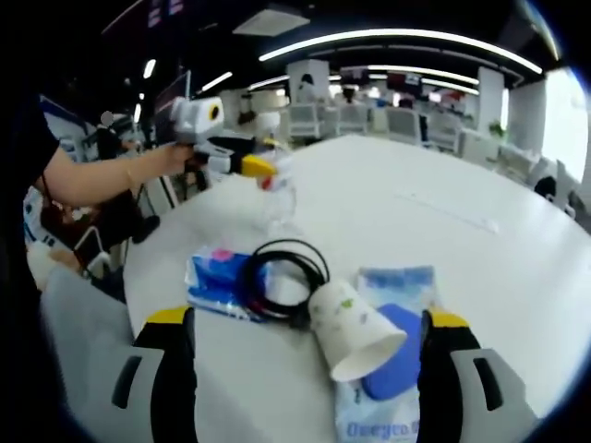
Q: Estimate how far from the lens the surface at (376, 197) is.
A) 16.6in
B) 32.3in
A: A)
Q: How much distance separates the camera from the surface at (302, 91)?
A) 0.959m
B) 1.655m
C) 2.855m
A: C)
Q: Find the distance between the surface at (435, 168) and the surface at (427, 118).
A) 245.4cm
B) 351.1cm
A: A)
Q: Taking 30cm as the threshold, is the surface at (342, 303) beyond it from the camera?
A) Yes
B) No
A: B)
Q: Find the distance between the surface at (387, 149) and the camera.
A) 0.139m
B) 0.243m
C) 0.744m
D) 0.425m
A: C)
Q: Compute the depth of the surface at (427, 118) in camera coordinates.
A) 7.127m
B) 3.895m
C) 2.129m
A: C)
